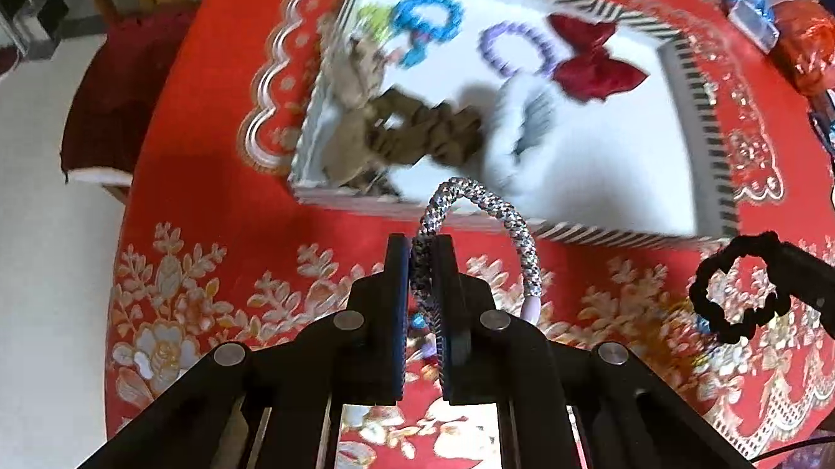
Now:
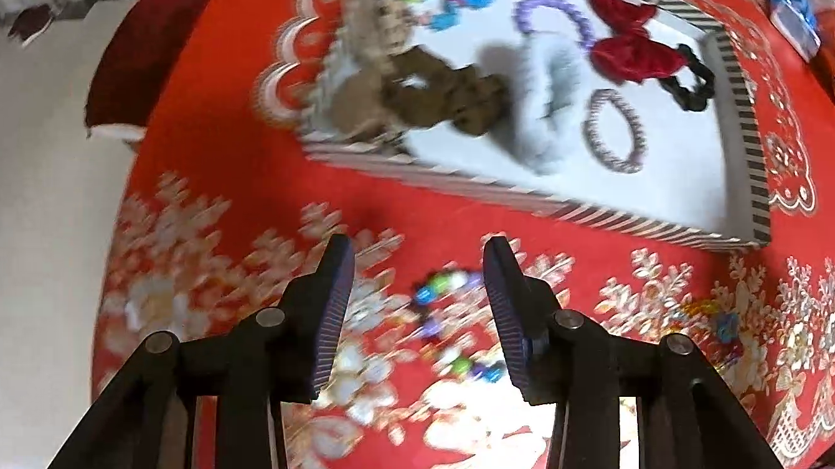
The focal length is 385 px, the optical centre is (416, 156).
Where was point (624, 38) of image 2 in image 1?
[586, 58]
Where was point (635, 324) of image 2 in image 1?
[616, 326]
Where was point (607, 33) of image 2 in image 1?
[569, 54]
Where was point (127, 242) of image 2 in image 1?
[129, 293]
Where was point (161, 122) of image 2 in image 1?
[147, 173]
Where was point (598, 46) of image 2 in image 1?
[561, 68]
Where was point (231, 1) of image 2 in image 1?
[205, 47]
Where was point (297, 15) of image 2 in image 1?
[271, 59]
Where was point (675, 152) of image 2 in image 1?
[642, 162]
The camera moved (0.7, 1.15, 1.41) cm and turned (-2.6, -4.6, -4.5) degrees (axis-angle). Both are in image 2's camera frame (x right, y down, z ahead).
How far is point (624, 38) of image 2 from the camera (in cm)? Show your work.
Same point in image 1: (586, 58)
Lens distortion: too large to triangulate
Depth ≈ 26.7 cm
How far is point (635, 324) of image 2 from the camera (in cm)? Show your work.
Same point in image 1: (616, 326)
Lens distortion: too large to triangulate
Depth ≈ 19.6 cm
